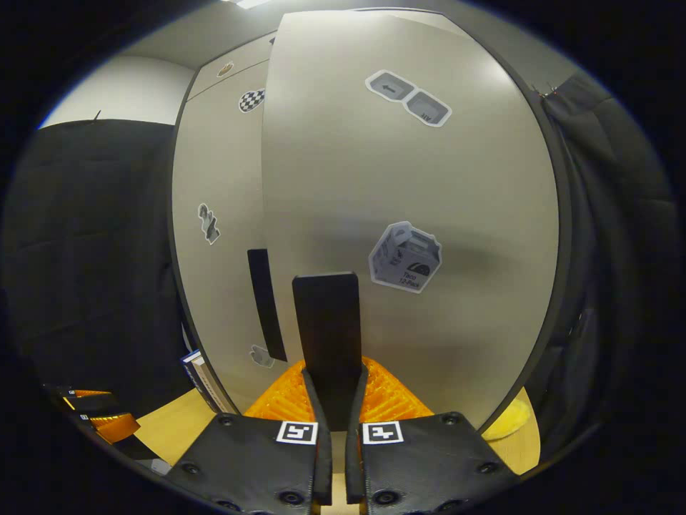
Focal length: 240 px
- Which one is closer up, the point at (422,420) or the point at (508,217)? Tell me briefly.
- Going with the point at (422,420).
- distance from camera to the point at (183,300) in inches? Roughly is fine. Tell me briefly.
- Around 16 in.
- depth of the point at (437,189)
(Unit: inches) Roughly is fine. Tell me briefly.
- Roughly 5 in.
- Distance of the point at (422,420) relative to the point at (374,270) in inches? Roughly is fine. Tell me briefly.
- ~4 in
